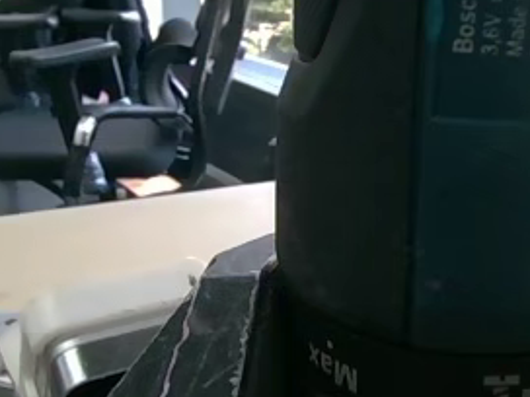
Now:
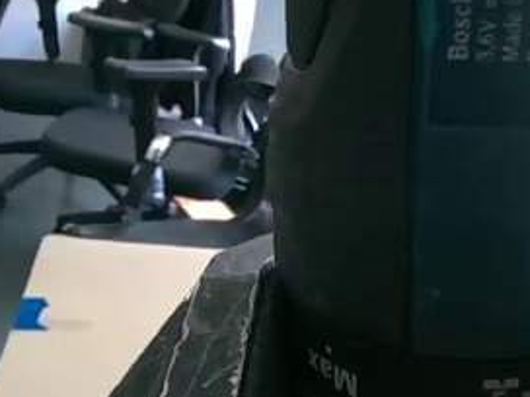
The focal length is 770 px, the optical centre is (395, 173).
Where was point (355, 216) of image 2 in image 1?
on the gripper
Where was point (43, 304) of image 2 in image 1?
out of view
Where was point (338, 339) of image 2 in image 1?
on the gripper
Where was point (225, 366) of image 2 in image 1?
on the gripper
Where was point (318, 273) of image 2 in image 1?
on the gripper
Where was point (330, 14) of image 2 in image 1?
on the gripper
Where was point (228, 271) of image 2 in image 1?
on the gripper
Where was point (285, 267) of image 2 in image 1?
on the gripper
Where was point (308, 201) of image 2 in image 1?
on the gripper
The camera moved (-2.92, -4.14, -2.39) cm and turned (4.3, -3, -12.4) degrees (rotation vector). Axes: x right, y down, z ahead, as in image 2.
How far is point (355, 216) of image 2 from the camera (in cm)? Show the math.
Same point in image 1: it moves with the camera, so can't triangulate
Estimated depth ≈ 6.8 cm
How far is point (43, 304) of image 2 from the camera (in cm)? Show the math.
Same point in image 1: out of view, so can't triangulate
Estimated depth ≈ 54.0 cm
